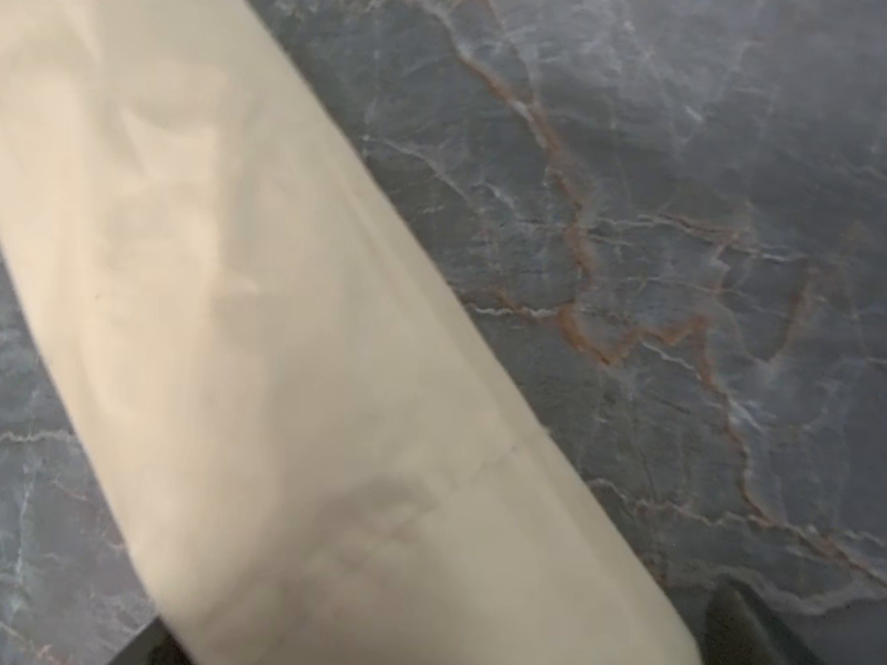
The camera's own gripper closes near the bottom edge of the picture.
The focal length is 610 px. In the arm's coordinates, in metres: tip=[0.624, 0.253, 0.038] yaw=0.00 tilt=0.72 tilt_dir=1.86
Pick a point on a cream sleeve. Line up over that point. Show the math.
Cream sleeve: pixel (247, 302)
Going straight down, the gripper lands at: (476, 621)
Error right in the image ≈ -0.021 m
Error up in the image ≈ 0.046 m
Image right, in the arm's axes = (cos(yaw), sin(yaw)) = (cos(0.00), sin(0.00)) = (1.000, 0.000)
Image up, in the arm's axes = (-sin(yaw), cos(yaw)) = (0.000, 1.000)
Move = error right * image right + error up * image up = -0.021 * (1.000, 0.000) + 0.046 * (0.000, 1.000) = (-0.021, 0.046) m
New position = tip + move = (0.624, 0.253) + (-0.021, 0.046) = (0.603, 0.299) m
Length of the move = sqrt((-0.021)^2 + 0.046^2) = 0.051 m
Lined up already (within 0.02 m)? 0.051 >= 0.02, so no
